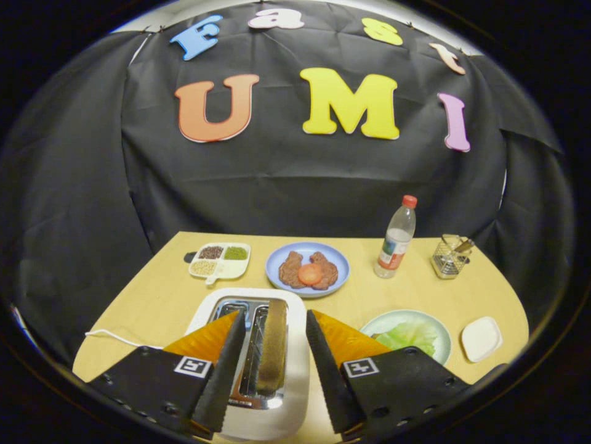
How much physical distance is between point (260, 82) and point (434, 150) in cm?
72.8

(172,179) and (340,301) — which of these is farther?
(172,179)

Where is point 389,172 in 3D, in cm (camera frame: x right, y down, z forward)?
(35.6, -21.1, 66.3)

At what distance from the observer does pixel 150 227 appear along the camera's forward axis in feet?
2.270

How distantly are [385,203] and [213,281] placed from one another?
0.664 meters

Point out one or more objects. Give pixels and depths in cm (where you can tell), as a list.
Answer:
- plastic bottle [396, 237]: 40.2 cm
- red tomato slice [309, 274]: 43.4 cm
- small white dish [480, 338]
- white toaster [298, 376]
- blue plate [278, 259]: 49.8 cm
- leafy greens [407, 336]: 25.1 cm

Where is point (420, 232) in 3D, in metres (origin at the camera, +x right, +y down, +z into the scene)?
(0.567, 0.049, 0.770)

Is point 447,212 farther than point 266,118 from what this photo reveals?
Yes

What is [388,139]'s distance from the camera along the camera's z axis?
0.612m

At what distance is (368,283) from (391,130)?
606mm

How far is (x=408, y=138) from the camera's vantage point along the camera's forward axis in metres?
0.599

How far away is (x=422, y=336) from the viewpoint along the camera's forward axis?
0.244m

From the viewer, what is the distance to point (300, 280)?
16.63 inches

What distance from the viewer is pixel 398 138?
605mm

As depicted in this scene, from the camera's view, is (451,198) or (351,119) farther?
(451,198)

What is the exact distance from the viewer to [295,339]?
151mm

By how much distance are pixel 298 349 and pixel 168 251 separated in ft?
1.826

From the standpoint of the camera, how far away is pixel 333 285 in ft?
1.376
